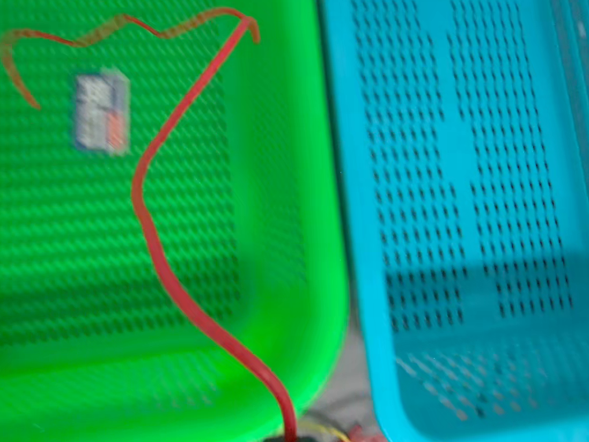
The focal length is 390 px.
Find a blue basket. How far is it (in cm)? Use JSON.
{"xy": [581, 310], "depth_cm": 30.5}
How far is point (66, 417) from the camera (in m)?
0.18
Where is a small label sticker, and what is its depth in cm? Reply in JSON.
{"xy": [99, 89], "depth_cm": 26.6}
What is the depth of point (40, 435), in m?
0.16
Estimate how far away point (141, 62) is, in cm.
27.5
